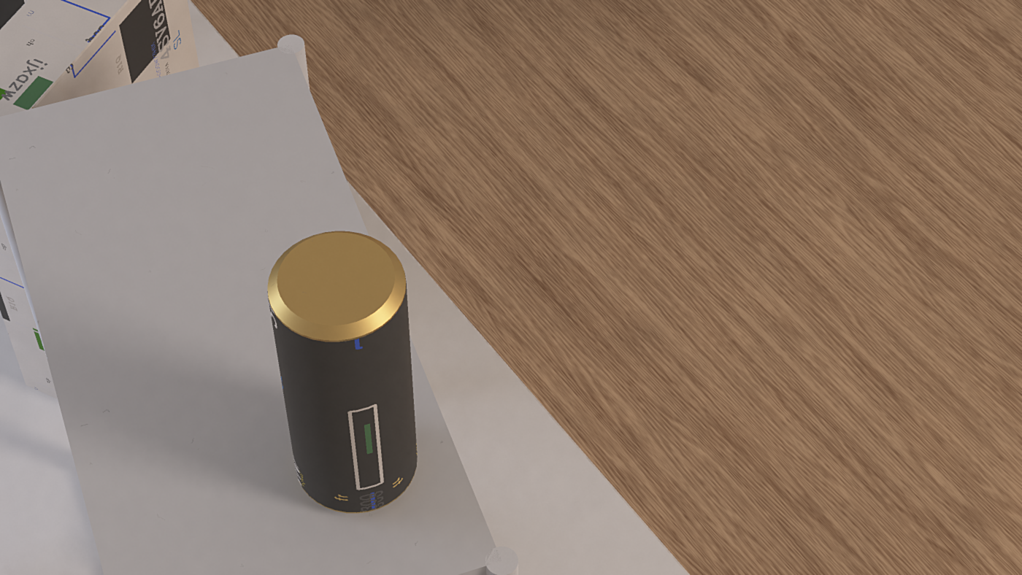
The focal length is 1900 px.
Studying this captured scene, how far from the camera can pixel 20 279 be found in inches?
45.14

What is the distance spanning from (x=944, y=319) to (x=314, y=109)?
4.111 ft

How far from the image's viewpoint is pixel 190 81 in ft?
3.187

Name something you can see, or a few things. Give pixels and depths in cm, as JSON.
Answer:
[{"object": "can", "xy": [345, 368], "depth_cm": 72.7}]

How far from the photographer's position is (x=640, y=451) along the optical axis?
1.963 meters

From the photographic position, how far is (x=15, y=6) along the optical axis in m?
1.308

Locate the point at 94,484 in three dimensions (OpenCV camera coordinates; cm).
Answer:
(-18.1, 8.5, 82.5)

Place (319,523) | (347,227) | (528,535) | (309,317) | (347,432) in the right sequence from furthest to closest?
(528,535) > (347,227) > (319,523) > (347,432) > (309,317)

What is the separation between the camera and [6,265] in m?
1.142

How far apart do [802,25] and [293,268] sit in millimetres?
1703

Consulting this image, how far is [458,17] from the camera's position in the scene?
92.40 inches

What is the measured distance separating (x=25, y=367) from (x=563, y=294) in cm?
92.9

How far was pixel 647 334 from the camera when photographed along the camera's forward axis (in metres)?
2.054

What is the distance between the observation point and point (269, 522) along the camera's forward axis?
81.4 centimetres

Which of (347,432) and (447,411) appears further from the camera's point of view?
(447,411)

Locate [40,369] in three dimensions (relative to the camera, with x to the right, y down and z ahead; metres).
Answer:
(-0.304, 0.053, 1.228)

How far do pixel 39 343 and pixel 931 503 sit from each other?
1.042 meters

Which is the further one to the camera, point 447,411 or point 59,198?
point 447,411
